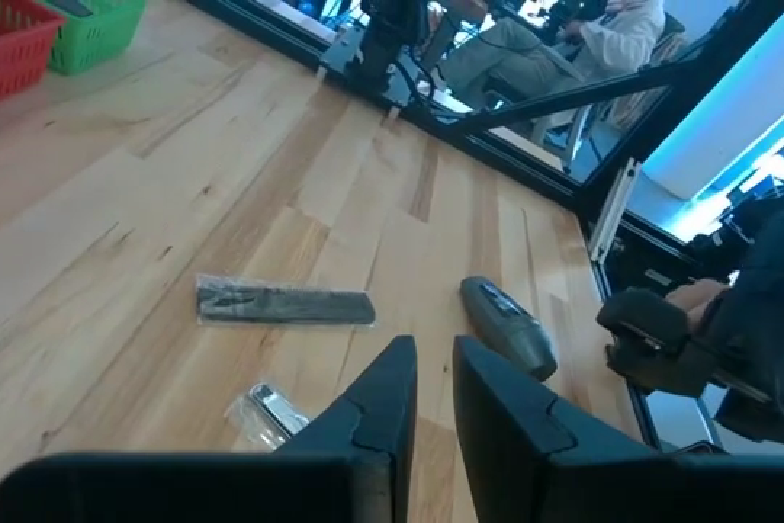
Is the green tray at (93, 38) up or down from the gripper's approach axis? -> up
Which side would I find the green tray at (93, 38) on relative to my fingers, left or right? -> left
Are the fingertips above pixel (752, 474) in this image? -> yes
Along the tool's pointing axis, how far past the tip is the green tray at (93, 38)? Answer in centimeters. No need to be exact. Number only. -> 33
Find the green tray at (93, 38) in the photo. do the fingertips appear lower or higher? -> lower
